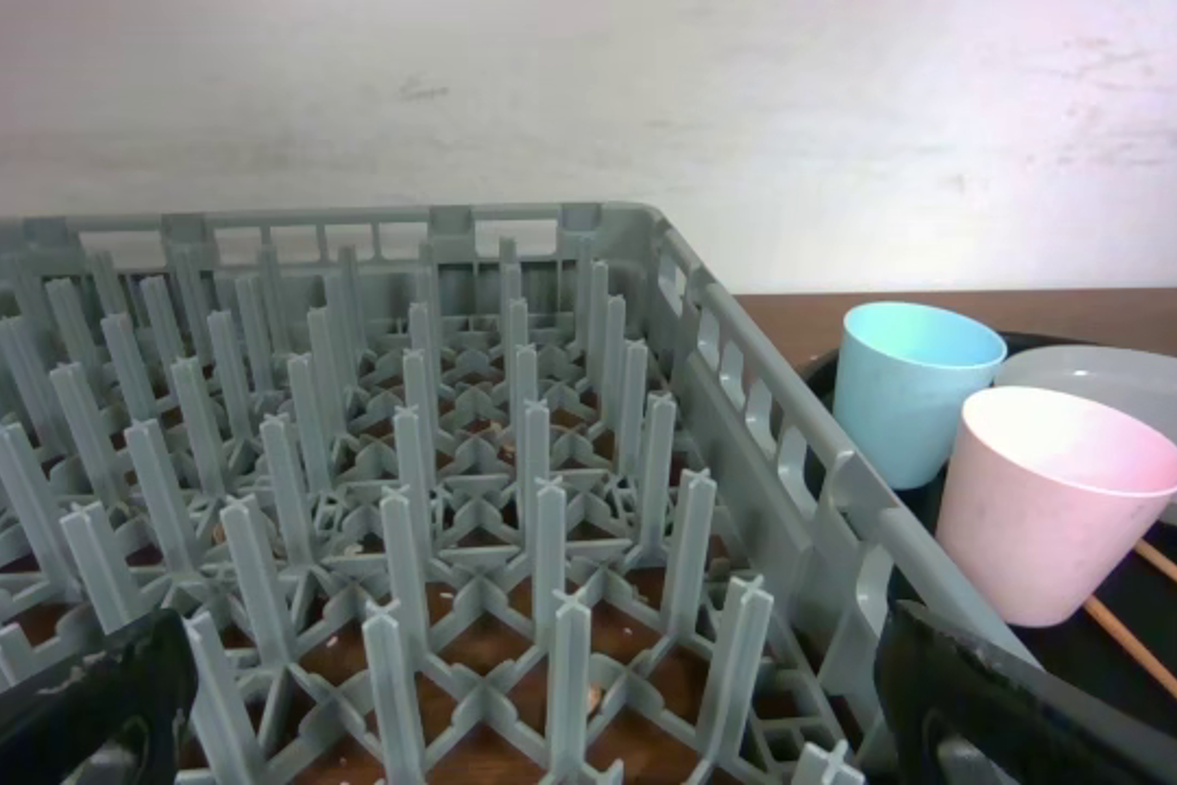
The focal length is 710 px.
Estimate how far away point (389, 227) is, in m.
0.53
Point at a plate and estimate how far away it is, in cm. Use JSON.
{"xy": [1171, 391], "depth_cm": 47.0}
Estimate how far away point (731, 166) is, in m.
0.59
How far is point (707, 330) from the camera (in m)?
0.39
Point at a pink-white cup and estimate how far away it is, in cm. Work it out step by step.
Position in the image: (1014, 544)
Endpoints: (961, 421), (1121, 559)
Span in the image = sqrt((1121 - 961)^2 + (559 - 421)^2) = 211 px
Physical span: about 8.4 cm
Depth = focal length * physical span / span in the image = 710 * 8.4 / 211 = 28.3 cm
